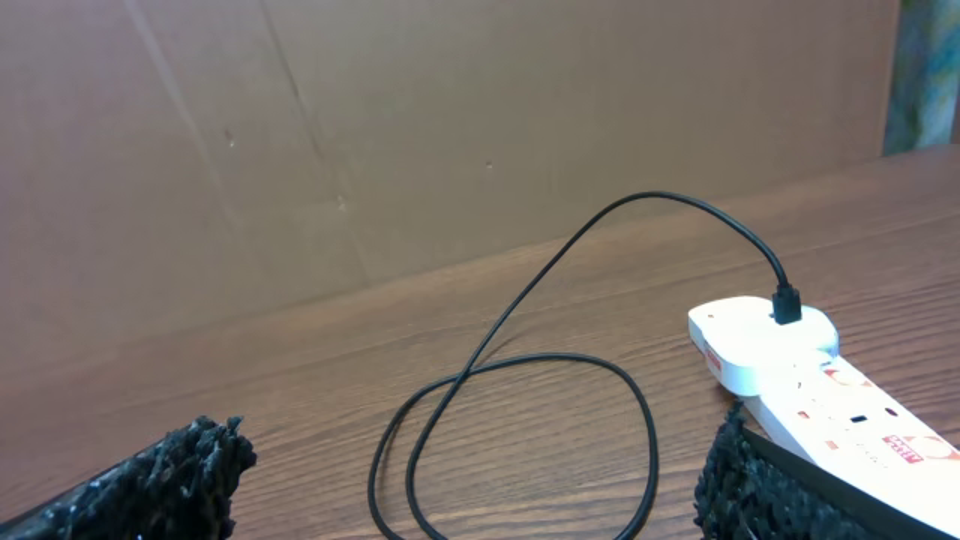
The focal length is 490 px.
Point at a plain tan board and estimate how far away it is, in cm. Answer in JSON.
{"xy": [507, 111], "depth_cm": 57.1}
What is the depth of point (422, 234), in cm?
63.3
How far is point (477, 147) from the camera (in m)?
0.59
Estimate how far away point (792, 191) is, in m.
0.57
